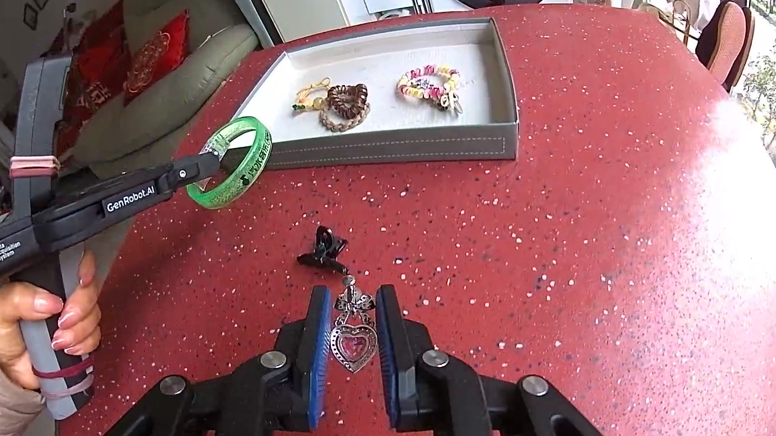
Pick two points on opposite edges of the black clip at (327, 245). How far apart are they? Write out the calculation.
True span ≈ 2.6 cm
Edge pixels: (322, 268), (331, 231)
Span in the image = √((331 - 322)² + (268 - 231)²) = 38 px
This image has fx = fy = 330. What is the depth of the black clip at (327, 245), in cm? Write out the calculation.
Distance = focal length · true span / span in the image = 330 · 2.6 / 38 = 22.6 cm
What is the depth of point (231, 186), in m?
0.201
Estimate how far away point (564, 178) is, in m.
0.208
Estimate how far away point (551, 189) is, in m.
0.208
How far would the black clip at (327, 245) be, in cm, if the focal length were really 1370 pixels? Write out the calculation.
Distance = focal length · true span / span in the image = 1370 · 2.6 / 38 = 93.7 cm
